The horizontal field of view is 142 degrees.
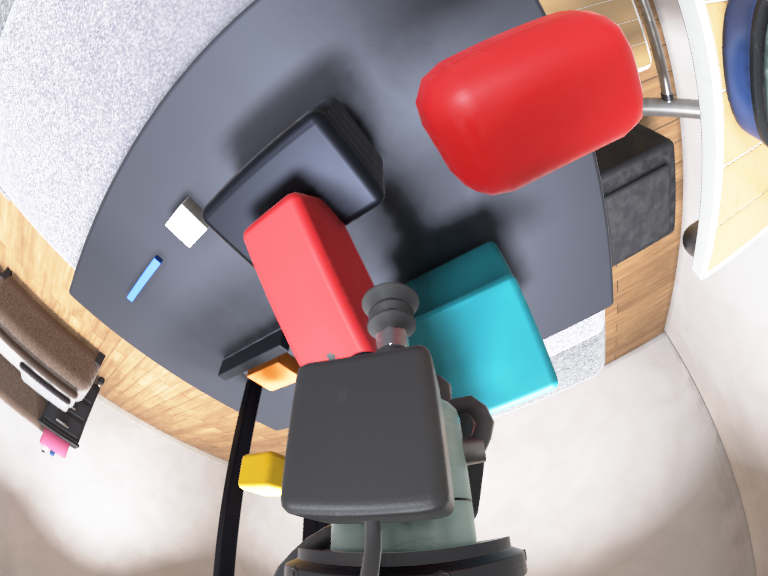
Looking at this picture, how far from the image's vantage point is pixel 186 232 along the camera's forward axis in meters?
0.320

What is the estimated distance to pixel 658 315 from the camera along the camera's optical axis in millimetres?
1879

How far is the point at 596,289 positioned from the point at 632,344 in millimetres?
2569

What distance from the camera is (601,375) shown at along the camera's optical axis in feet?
7.445

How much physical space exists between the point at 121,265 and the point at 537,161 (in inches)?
21.60

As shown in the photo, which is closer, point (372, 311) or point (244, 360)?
point (372, 311)

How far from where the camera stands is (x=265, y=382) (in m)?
0.507

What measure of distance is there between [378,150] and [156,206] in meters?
0.289

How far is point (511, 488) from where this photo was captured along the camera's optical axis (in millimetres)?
2131

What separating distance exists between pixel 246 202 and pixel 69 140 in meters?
0.400

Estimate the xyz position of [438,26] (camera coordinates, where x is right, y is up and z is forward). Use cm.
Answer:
(4.9, 23.6, 20.8)

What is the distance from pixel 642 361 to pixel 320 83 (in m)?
3.131

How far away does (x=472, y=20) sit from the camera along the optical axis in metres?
0.201

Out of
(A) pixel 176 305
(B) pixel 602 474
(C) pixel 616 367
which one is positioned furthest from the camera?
(C) pixel 616 367

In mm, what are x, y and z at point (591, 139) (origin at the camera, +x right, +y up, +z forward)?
(79, 57, 91)

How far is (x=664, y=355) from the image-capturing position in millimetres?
1942

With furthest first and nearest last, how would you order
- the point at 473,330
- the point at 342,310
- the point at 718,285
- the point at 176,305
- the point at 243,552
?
1. the point at 243,552
2. the point at 718,285
3. the point at 176,305
4. the point at 473,330
5. the point at 342,310

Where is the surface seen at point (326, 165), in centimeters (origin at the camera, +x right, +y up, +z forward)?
(-4.1, 8.6, 20.5)

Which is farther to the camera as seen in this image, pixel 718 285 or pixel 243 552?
pixel 243 552

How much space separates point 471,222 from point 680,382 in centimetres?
293.2

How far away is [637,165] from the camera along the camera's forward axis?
807 mm

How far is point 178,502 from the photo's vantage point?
9.558 ft
